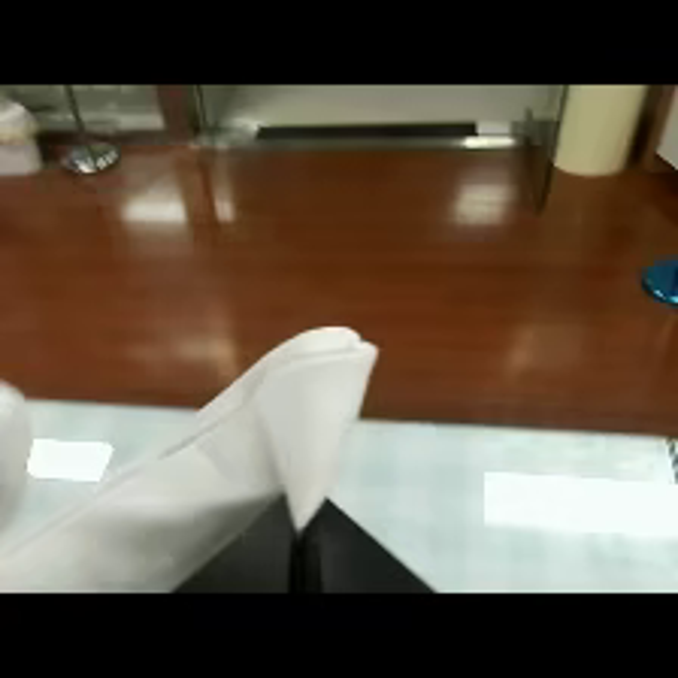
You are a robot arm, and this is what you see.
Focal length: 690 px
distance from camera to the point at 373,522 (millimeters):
719
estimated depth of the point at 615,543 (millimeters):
689
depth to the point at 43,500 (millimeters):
795
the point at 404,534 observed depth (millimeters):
706
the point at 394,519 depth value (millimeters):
720
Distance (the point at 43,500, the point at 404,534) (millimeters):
409
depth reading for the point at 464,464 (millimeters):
770
